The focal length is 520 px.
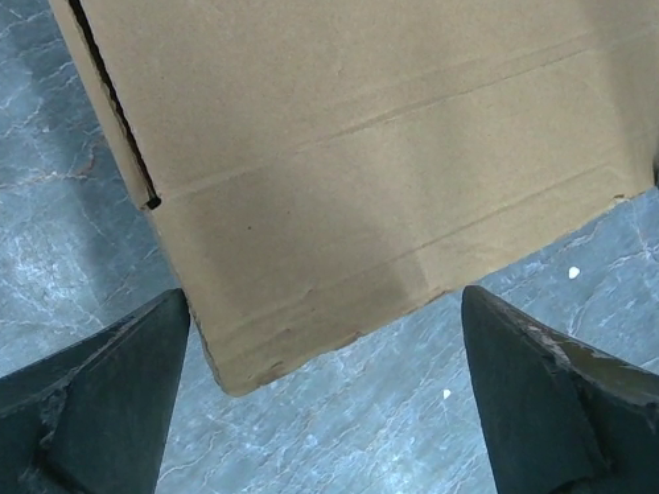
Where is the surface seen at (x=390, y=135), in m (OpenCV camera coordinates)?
(0.018, -0.034, 0.155)

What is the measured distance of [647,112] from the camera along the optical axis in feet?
0.629

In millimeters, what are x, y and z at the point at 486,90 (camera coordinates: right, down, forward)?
(51, -51, 165)

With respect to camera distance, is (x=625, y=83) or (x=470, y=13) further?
(x=625, y=83)

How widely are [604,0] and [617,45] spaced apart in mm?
16

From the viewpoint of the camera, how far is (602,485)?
0.074 m

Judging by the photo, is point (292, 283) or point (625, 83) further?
point (625, 83)

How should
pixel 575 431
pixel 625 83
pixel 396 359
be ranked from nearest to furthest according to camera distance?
pixel 575 431 < pixel 625 83 < pixel 396 359

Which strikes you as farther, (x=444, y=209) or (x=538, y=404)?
(x=444, y=209)

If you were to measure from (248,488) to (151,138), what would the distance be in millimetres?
171

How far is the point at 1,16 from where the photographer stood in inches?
6.78

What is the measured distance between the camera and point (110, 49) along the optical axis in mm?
127

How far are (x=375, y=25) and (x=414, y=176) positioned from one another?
0.046 metres

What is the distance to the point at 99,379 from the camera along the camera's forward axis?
0.297ft

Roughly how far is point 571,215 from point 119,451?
0.524 feet

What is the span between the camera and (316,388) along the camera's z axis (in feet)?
0.784

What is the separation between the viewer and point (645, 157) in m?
0.194

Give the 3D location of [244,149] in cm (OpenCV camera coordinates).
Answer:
(-2.3, -2.7, 14.1)

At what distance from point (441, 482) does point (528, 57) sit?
215 mm

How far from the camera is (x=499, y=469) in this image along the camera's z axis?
0.117 meters

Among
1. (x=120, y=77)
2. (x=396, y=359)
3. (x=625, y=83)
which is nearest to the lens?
(x=120, y=77)

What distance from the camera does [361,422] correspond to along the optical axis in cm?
25.1

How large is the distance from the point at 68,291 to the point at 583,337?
0.266 metres
